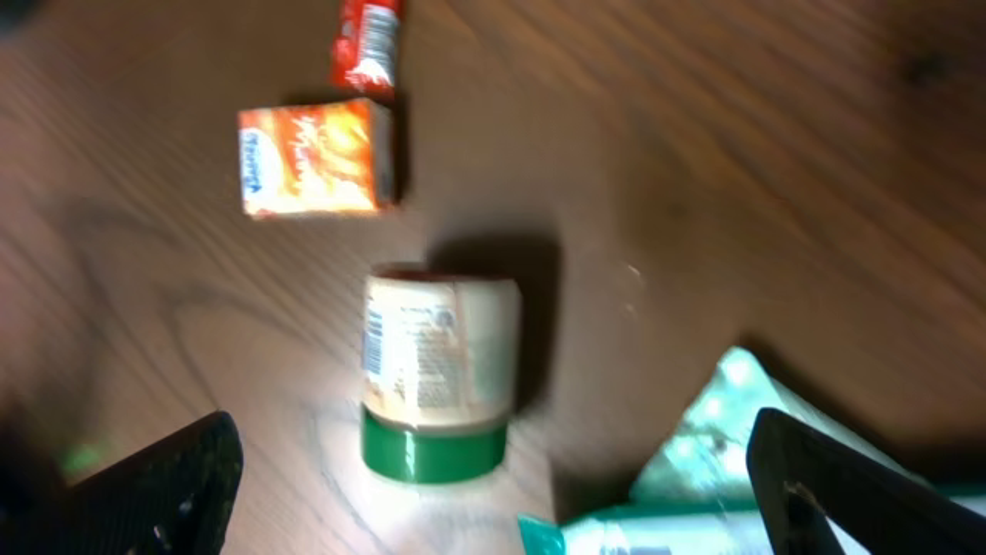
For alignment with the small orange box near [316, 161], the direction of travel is left.
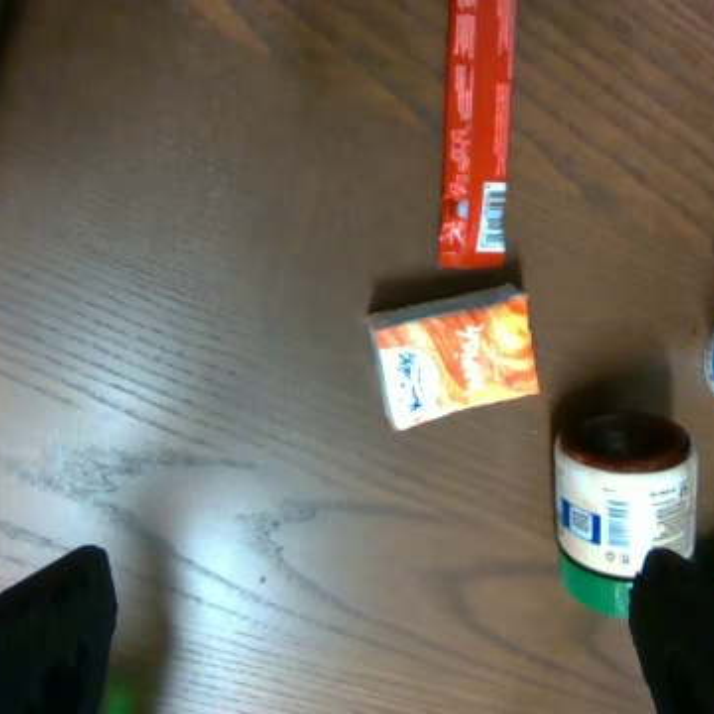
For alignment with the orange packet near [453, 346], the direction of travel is right.
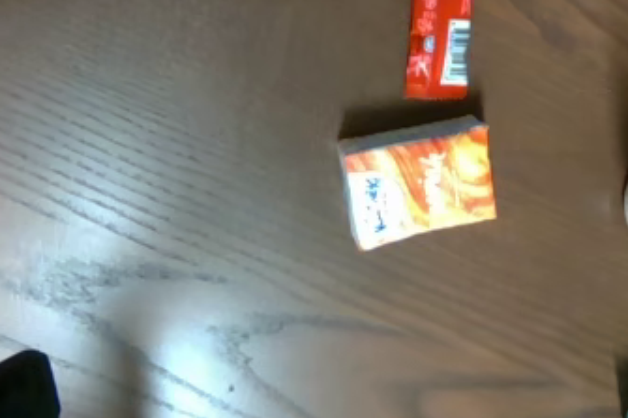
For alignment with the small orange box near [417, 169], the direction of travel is right.
